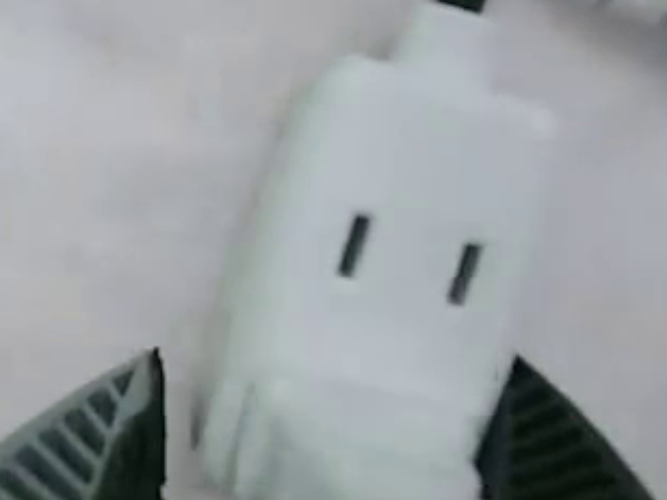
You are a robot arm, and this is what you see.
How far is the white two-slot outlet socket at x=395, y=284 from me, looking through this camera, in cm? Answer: roughly 12 cm
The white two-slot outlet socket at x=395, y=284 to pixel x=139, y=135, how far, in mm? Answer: roughly 38 mm
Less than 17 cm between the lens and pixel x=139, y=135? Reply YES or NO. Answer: YES
